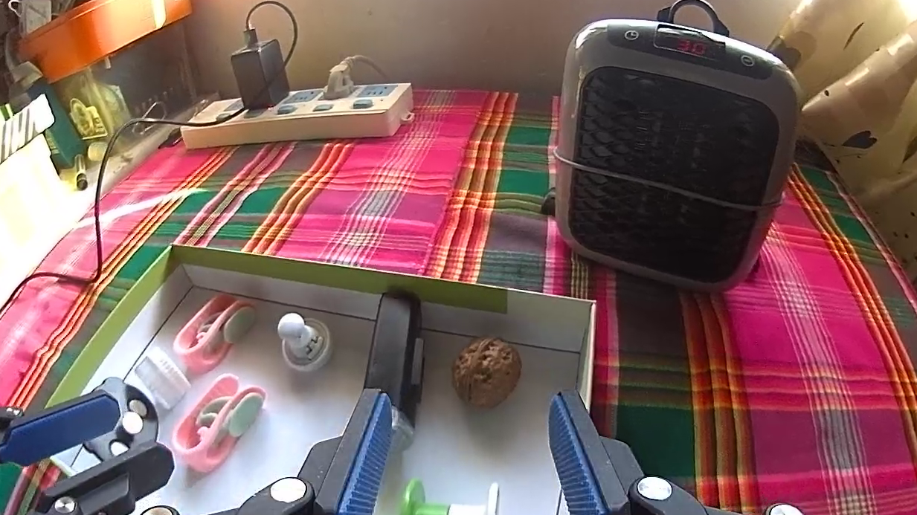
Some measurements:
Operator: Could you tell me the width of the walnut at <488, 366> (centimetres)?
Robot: I'd estimate 2.6 centimetres.
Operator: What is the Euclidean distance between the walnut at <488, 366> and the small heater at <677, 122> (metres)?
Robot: Roughly 0.132 metres in a straight line.
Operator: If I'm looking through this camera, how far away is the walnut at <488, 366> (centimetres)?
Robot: I'd estimate 17.7 centimetres.
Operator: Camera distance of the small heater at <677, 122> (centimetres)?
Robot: The small heater at <677, 122> sits about 17.5 centimetres away.
